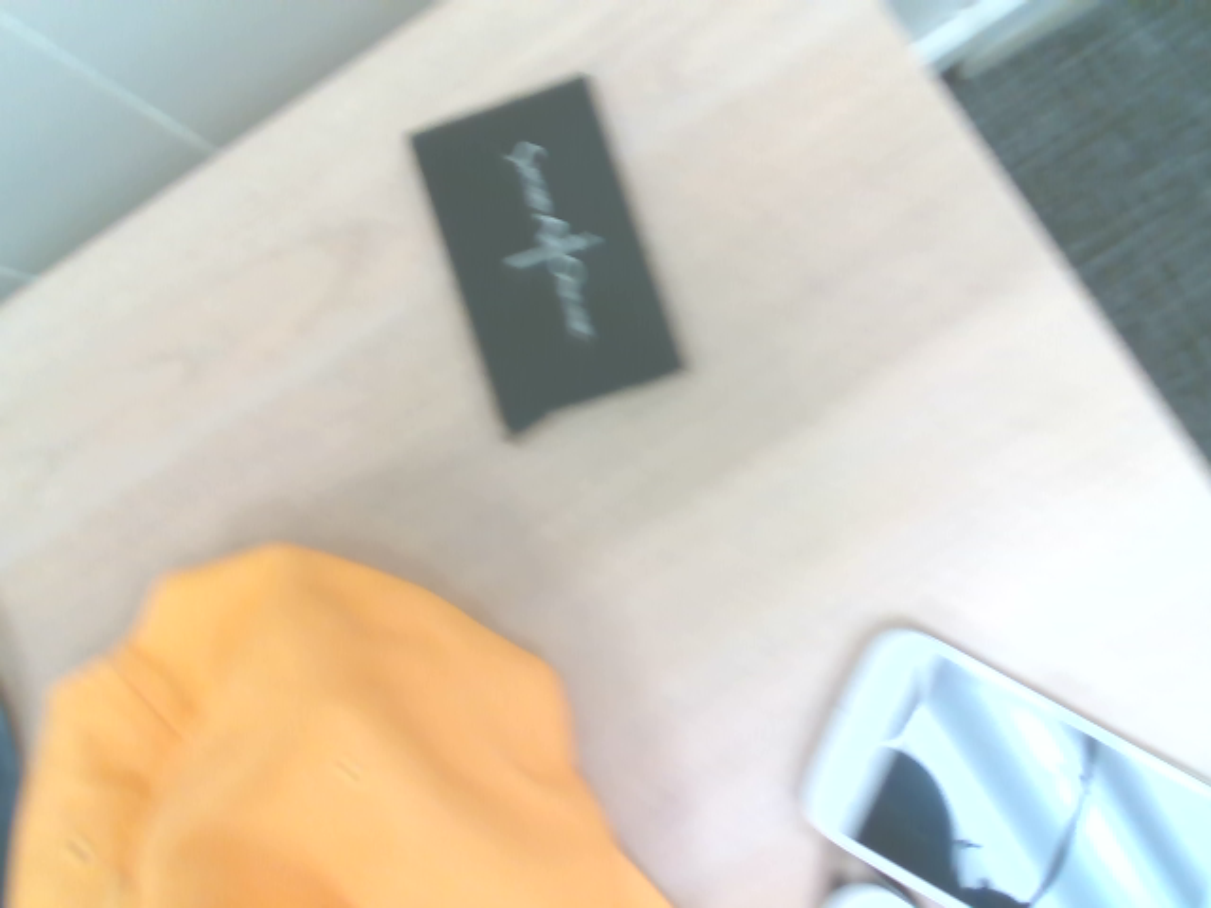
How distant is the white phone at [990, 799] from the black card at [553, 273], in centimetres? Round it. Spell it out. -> Twenty centimetres.
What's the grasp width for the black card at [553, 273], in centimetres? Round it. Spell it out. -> Six centimetres.
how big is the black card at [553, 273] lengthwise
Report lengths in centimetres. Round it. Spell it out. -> Ten centimetres.
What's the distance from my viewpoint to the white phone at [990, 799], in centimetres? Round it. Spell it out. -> Thirty-three centimetres.
